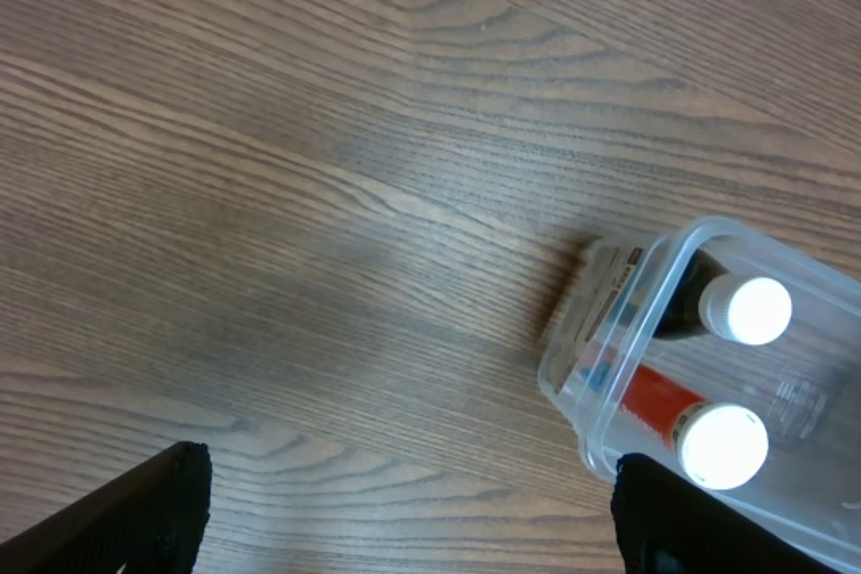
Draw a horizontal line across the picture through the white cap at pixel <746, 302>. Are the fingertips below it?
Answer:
Yes.
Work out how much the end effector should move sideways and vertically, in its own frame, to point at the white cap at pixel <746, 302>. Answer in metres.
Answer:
Shift 0.143 metres right and 0.029 metres down.
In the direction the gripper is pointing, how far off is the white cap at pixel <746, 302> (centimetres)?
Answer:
Around 12.2 centimetres to go.
